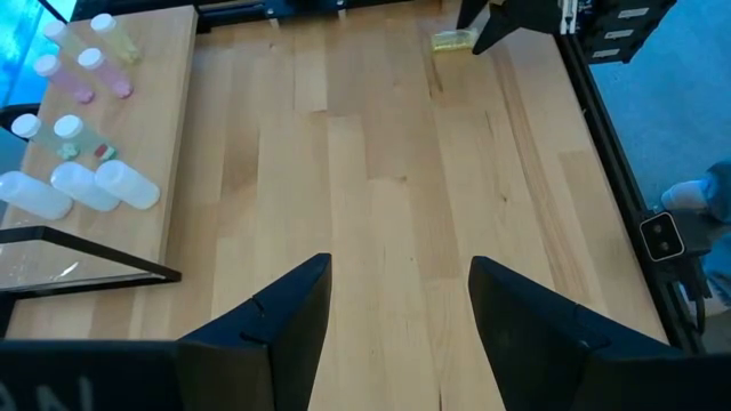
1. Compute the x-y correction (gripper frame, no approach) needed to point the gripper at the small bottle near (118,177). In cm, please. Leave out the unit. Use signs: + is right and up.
[-26.3, -4.1]
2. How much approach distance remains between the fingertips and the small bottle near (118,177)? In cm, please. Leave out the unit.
25.9
